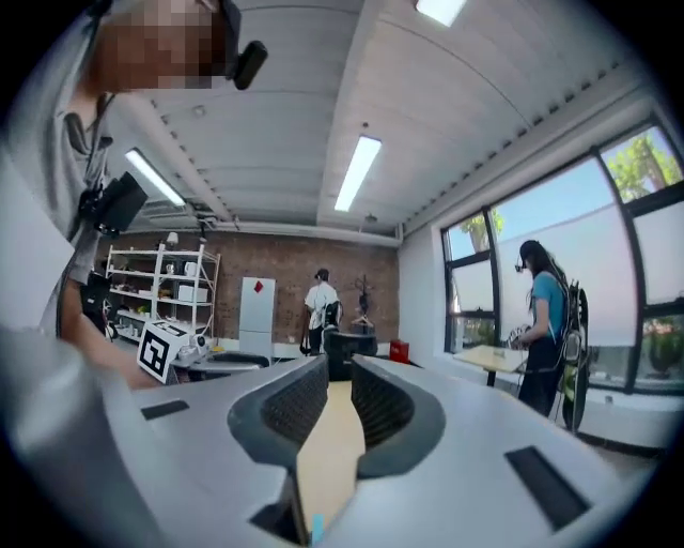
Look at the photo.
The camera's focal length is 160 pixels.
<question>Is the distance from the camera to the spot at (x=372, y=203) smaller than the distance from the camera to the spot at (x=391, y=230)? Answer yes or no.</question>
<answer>yes</answer>
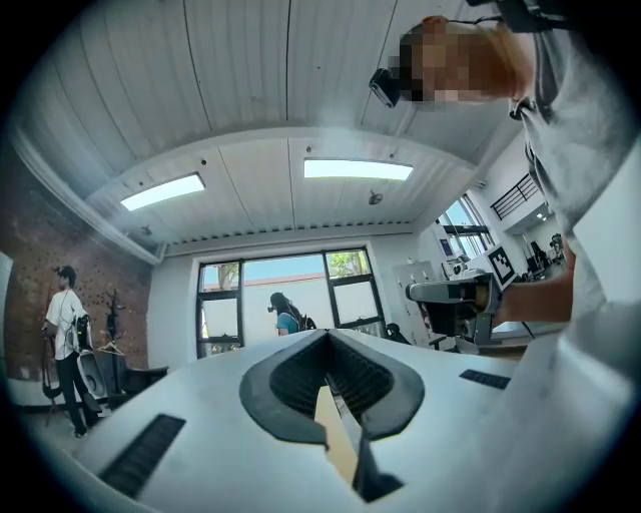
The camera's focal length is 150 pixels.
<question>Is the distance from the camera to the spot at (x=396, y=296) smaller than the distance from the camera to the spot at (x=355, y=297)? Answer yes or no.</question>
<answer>yes</answer>
